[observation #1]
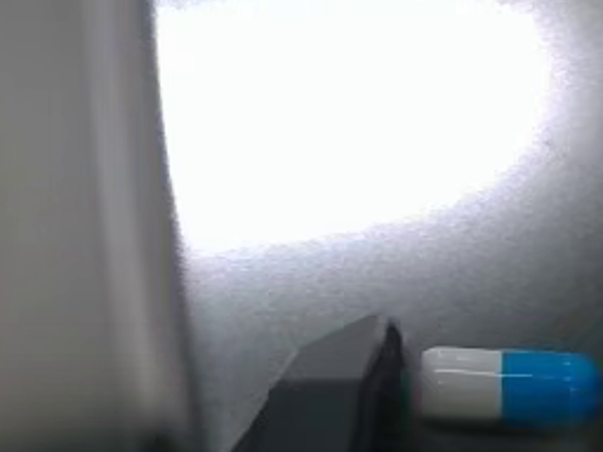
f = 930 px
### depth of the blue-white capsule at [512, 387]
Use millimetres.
95

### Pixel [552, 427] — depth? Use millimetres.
97

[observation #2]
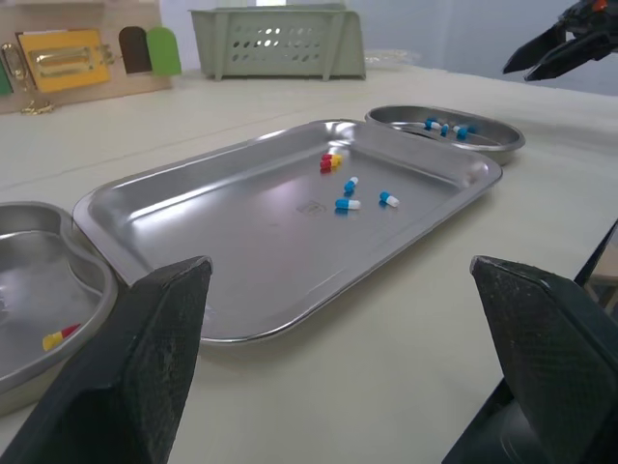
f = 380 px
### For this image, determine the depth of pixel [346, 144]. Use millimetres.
419

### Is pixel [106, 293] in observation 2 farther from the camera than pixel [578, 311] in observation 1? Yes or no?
Yes.

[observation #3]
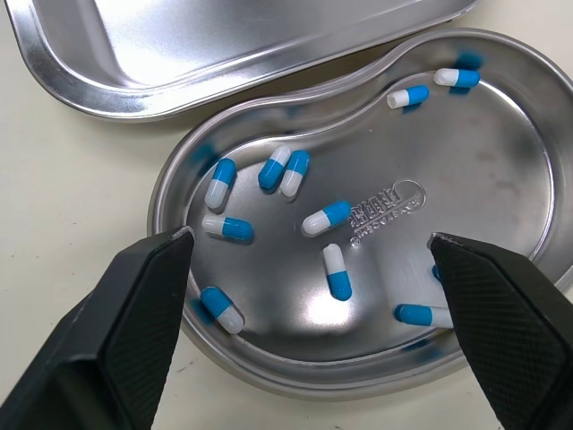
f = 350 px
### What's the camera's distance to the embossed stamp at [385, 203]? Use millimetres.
147

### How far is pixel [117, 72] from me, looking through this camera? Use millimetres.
157

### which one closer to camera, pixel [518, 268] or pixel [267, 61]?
pixel [518, 268]

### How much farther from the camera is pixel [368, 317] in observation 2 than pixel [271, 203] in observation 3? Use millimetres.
62

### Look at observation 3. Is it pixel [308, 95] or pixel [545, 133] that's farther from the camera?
pixel [545, 133]

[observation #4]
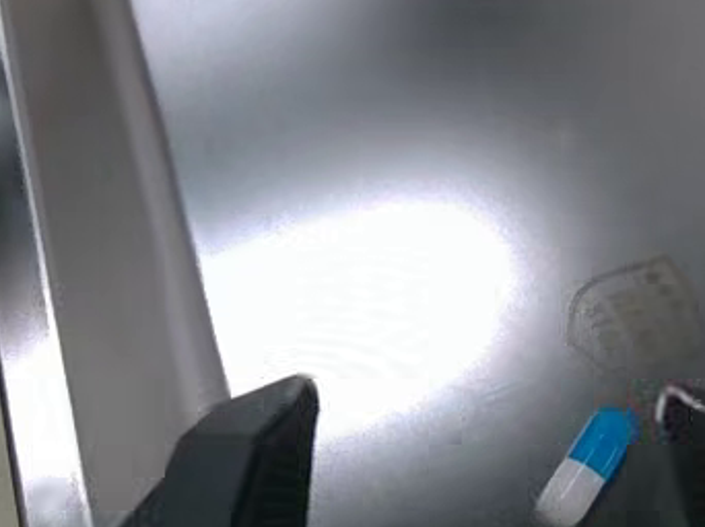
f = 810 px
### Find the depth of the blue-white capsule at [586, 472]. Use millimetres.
122

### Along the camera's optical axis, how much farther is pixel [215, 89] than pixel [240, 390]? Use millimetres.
33

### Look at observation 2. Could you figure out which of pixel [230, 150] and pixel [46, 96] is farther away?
pixel [46, 96]

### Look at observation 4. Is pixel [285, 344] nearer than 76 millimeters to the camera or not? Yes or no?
No.

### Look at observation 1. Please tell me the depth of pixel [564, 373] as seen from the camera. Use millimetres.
95

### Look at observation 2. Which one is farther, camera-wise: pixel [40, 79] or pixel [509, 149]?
pixel [40, 79]

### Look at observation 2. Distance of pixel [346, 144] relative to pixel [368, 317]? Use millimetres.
255

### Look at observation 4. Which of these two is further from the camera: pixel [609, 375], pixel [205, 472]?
pixel [609, 375]

